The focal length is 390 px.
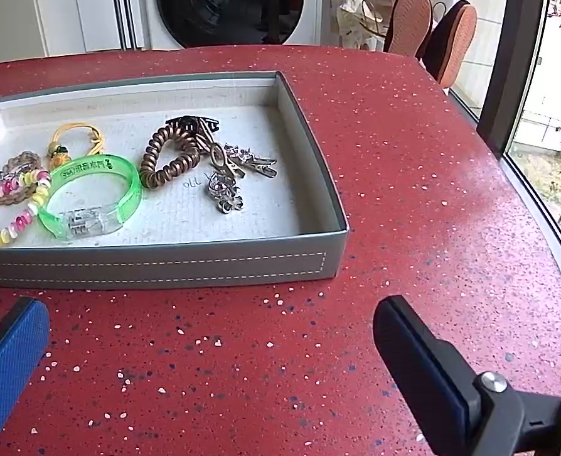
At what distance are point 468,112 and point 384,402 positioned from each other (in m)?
1.294

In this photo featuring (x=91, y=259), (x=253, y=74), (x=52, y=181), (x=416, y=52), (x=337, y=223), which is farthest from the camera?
(x=416, y=52)

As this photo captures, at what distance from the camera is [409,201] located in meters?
0.269

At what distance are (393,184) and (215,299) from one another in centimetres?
16.0

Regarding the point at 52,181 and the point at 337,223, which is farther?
the point at 52,181

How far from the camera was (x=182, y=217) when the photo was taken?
0.780 ft

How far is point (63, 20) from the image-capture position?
100.0cm

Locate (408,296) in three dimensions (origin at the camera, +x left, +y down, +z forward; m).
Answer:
(-0.073, 0.039, 0.210)

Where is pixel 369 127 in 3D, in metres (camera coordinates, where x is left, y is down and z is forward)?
(-0.085, -0.090, 0.343)

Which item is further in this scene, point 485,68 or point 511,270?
point 485,68

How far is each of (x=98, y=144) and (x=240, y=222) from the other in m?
0.142

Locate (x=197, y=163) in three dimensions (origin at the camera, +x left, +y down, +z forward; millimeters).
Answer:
(58, -46, 268)

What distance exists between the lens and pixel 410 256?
0.231 metres

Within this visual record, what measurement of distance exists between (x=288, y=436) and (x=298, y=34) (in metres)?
1.302

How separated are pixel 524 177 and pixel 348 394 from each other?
3.462 feet

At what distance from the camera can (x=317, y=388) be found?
6.69 inches

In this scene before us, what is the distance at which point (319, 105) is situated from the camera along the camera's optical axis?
36.9 cm

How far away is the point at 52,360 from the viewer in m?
0.162

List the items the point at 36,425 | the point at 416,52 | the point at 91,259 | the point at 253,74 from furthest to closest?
the point at 416,52
the point at 253,74
the point at 91,259
the point at 36,425

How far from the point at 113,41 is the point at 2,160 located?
1.173 meters

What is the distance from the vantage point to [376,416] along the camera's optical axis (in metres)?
0.160

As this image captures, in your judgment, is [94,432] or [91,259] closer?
[94,432]

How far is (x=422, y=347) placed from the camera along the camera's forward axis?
3.34 inches
